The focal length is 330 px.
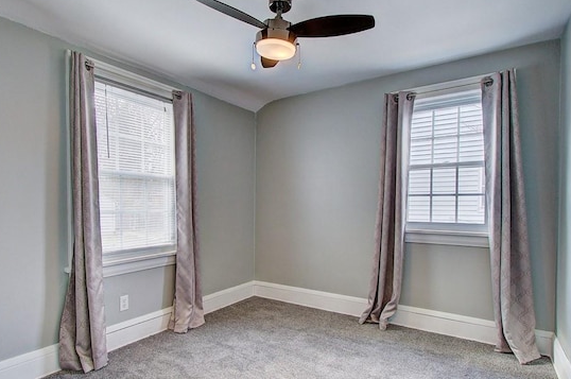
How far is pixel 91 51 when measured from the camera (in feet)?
8.58

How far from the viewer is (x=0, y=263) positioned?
2.04 metres

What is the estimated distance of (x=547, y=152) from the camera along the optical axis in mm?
2701

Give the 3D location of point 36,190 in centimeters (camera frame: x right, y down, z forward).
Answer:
(-173, 1, 223)

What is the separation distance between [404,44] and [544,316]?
243 cm

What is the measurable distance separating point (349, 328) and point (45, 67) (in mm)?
3314

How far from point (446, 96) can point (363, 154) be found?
3.00 feet

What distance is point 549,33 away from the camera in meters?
2.61

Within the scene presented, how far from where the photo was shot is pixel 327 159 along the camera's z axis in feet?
12.4

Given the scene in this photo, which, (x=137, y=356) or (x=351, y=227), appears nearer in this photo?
(x=137, y=356)

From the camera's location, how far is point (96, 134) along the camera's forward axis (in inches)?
98.2

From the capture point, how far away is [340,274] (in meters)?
3.65

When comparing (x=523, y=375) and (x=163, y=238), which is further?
(x=163, y=238)

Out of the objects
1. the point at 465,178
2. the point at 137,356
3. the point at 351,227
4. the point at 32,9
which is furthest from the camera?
the point at 351,227

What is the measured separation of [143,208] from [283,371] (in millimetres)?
1812

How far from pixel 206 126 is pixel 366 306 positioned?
2557 mm

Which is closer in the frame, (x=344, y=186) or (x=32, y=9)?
(x=32, y=9)

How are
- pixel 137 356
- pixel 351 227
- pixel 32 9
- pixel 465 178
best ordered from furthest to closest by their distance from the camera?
pixel 351 227, pixel 465 178, pixel 137 356, pixel 32 9

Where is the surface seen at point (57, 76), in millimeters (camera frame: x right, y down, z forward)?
(-1668, -822, 2379)

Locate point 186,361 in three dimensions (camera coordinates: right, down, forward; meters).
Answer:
(-0.76, 1.31, 2.47)

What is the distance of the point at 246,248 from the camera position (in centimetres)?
417

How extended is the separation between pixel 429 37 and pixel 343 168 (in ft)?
4.82

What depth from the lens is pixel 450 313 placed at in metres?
3.05
